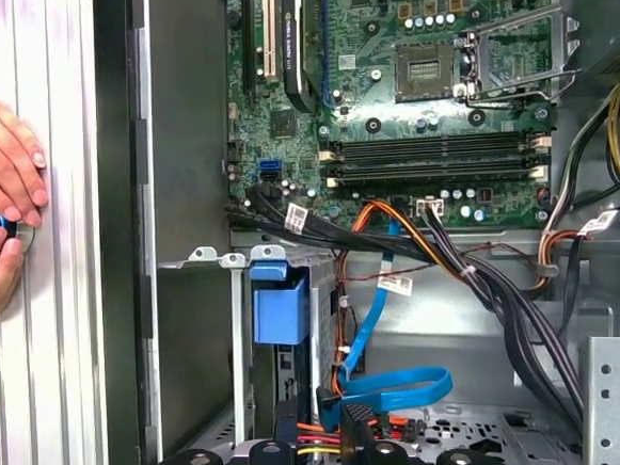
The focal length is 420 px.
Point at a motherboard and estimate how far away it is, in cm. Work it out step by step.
Position in the image: (410, 101)
Endpoints: (228, 108), (553, 112)
Size in pixels = √((553 - 228)² + (112 - 108)²) = 325 px
Real size ≈ 24.7 cm
Depth = focal length · real size / size in pixels = 420 · 24.7 / 325 = 31.9 cm
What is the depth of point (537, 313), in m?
0.242
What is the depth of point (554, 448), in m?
0.284
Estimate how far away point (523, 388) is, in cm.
32.7
